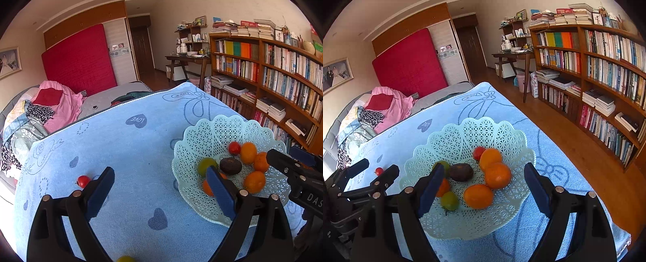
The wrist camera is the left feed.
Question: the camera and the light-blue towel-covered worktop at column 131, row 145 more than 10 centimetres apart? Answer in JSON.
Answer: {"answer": true}

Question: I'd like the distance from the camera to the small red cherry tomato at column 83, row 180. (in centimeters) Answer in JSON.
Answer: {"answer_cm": 20.1}

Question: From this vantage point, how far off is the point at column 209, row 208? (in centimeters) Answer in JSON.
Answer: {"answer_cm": 12.5}

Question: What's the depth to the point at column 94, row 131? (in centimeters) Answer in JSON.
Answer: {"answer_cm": 36.1}

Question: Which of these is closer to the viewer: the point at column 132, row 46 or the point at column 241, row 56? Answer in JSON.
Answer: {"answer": "point at column 241, row 56"}

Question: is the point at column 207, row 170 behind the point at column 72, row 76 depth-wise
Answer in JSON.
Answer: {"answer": false}

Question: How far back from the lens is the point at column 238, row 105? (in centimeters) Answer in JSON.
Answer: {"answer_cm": 139.0}

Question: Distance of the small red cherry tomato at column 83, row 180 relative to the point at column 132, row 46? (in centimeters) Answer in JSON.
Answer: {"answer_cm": 352.0}

